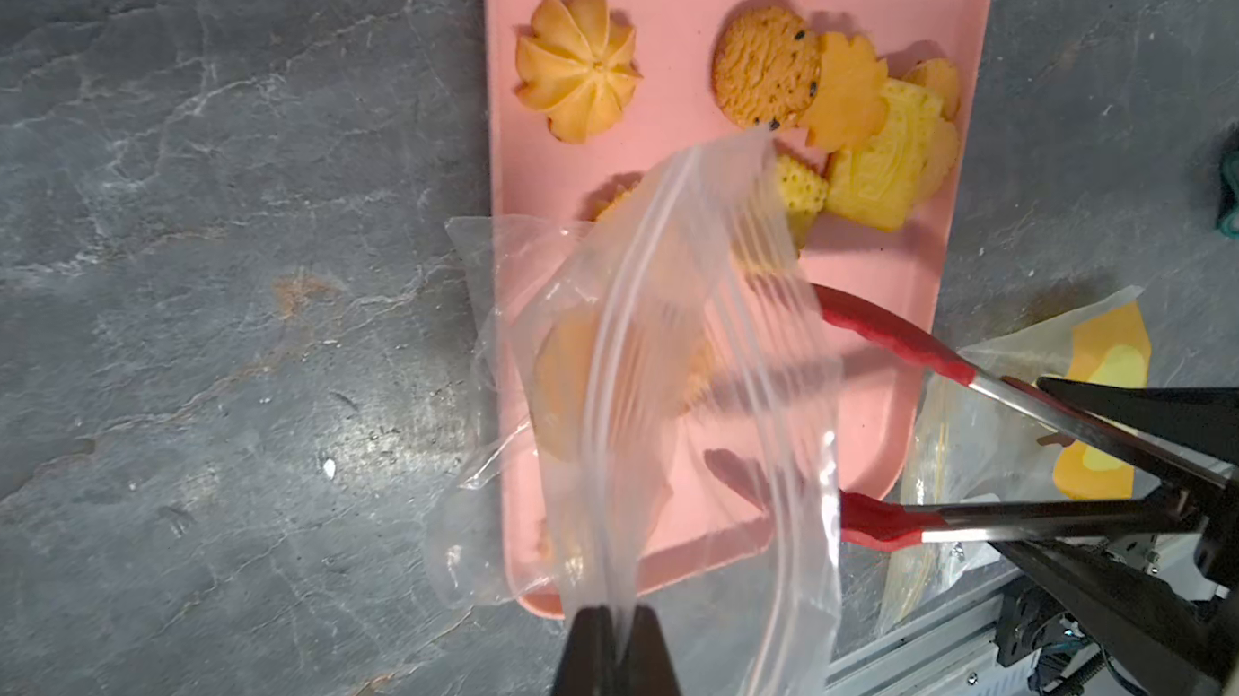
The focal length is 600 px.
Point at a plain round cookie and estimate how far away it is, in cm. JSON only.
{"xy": [768, 47], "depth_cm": 21.8}
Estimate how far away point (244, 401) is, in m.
0.19
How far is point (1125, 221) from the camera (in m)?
0.38
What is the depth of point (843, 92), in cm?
23.3
